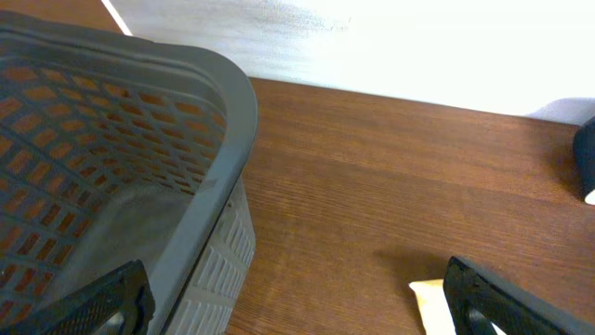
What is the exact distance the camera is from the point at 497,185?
447mm

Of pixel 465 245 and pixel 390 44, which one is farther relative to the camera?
pixel 390 44

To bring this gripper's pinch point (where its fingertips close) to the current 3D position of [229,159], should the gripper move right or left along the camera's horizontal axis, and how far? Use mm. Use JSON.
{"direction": "left", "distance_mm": 37}

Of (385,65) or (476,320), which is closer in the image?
(476,320)

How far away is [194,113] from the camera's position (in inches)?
10.68

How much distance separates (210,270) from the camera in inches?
9.37

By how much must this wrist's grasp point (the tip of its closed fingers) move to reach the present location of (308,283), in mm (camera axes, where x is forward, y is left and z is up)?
(306, -15, -119)

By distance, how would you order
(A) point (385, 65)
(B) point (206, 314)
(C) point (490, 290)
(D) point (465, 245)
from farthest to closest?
(A) point (385, 65)
(D) point (465, 245)
(B) point (206, 314)
(C) point (490, 290)

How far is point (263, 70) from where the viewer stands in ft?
1.912

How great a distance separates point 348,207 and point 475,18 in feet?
0.999

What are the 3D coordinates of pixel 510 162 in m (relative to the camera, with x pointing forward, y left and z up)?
(0.463, -0.330, 0.010)

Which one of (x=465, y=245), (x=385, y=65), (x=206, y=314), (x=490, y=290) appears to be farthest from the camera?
(x=385, y=65)

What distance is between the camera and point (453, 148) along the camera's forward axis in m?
0.483

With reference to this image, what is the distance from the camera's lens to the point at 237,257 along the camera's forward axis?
12.66 inches

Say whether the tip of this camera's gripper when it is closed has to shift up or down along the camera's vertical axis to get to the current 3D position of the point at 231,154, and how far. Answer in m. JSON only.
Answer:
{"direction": "up", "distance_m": 0.042}

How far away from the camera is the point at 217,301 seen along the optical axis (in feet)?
0.948

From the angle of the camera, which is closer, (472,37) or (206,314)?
(206,314)

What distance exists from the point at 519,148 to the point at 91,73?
1.875 ft

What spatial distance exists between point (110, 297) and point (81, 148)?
375 mm

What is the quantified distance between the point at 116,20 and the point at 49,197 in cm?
40.0

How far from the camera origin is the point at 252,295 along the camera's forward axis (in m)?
0.399

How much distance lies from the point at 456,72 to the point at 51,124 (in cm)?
54.3

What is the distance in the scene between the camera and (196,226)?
0.484ft

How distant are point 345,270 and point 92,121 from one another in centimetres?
35.9

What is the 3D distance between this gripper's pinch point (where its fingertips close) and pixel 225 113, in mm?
130

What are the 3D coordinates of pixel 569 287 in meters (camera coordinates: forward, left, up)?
(0.375, -0.340, -0.148)

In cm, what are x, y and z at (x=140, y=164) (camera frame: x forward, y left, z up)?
(40.7, 21.3, 0.6)
